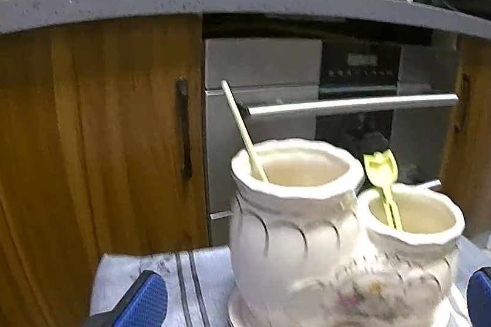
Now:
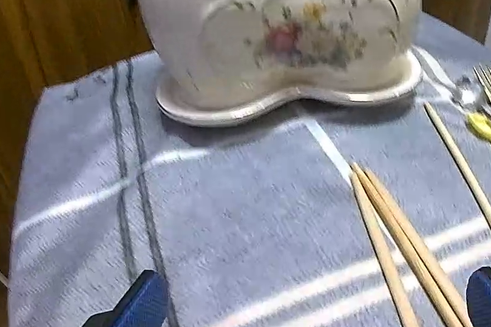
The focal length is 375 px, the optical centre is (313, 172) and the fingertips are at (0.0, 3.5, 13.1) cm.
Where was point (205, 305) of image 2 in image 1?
out of view
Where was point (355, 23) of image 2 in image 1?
[407, 297]
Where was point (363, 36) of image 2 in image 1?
[411, 305]
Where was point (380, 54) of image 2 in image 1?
[421, 313]
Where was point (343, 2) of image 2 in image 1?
[401, 282]
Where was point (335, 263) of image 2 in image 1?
out of view
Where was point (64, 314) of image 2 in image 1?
out of view
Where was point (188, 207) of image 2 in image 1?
out of view
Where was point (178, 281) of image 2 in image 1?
out of view
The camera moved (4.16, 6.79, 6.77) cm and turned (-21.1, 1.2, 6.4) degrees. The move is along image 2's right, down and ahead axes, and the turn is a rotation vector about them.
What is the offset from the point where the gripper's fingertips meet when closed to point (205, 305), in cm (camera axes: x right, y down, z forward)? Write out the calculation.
In image 1: out of view, so can't triangulate
Depth by eye ≈ 15.6 cm
Right of the camera ≈ -4.9 cm
Down from the camera ≈ 6.0 cm
Offset = (right, down, depth) − fingertips = (-4.9, 6.0, 15.6) − (0.0, 3.5, 13.1) = (-4.9, 2.5, 2.5) cm
Between the fingers? no
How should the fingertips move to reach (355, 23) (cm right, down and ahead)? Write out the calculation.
In image 1: (407, 297)
Lens distortion: too large to triangulate
Depth by eye ≈ 19.5 cm
Right of the camera ≈ 2.3 cm
Down from the camera ≈ -8.2 cm
Offset = (right, down, depth) − fingertips = (2.3, -8.2, 19.5) − (0.0, 3.5, 13.1) = (2.3, -11.7, 6.4) cm
Between the fingers? no
